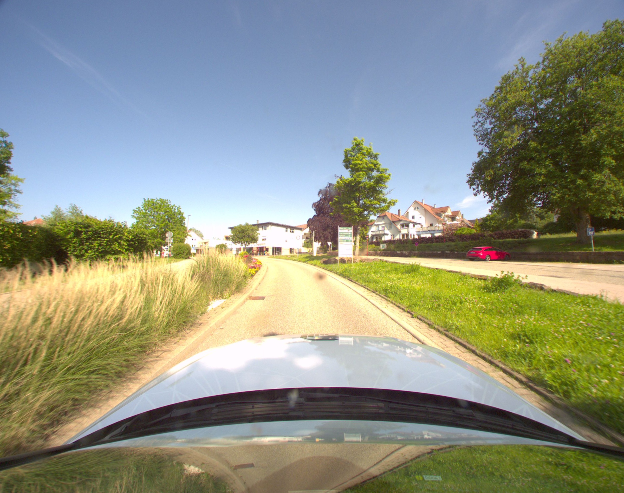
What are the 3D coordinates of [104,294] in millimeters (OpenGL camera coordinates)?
(-2084, -481, -2298)

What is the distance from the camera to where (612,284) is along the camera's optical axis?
8.75m

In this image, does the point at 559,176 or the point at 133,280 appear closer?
the point at 133,280

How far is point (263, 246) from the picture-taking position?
64.4 m

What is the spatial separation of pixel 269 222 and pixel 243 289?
187ft

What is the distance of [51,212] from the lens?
20.5 m

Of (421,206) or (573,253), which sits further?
(421,206)

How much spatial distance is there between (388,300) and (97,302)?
576 centimetres

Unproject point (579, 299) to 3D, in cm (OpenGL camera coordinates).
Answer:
(515, -105, -457)

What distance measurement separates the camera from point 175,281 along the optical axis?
3.88 meters

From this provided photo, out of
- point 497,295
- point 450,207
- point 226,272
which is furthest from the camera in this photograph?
point 450,207

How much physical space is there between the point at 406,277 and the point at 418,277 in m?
1.08

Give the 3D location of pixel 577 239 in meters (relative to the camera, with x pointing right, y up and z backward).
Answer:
(24.55, 0.55, -21.95)

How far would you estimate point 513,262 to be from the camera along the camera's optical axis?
20591mm

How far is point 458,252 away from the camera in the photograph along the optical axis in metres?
30.6

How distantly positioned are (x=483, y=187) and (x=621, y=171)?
361 inches

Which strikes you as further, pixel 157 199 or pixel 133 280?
pixel 157 199

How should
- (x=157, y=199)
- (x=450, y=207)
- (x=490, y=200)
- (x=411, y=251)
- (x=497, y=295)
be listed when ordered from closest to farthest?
(x=497, y=295)
(x=490, y=200)
(x=411, y=251)
(x=157, y=199)
(x=450, y=207)

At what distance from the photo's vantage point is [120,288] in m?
2.68

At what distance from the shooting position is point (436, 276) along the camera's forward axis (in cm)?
775

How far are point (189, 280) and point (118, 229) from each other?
45.7 feet

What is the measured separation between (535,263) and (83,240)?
3048 cm

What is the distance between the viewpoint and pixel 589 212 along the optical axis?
2143 cm
